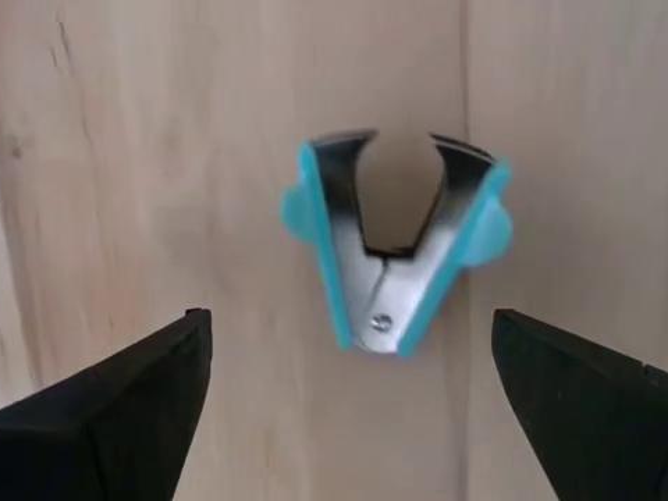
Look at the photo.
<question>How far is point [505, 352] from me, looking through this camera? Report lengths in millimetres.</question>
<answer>101 mm.</answer>
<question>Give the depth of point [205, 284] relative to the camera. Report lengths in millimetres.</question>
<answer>129 mm.</answer>
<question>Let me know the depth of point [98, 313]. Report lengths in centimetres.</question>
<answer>13.5 cm.</answer>
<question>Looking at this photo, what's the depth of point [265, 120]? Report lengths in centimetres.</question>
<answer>11.9 cm.</answer>
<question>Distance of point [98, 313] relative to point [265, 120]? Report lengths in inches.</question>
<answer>3.1 in.</answer>
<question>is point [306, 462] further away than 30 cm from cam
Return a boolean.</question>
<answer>False</answer>
